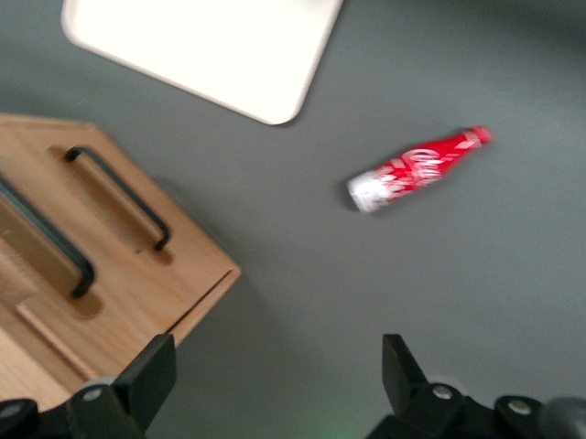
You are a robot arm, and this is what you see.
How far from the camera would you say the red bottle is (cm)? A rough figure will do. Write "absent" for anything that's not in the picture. 47
